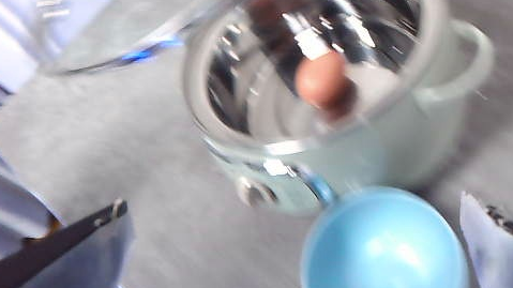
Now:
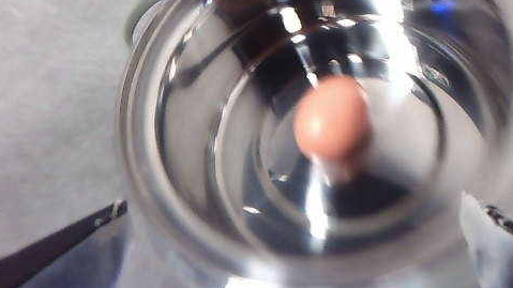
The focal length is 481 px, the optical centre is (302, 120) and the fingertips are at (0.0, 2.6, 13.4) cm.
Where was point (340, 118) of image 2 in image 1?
[326, 75]
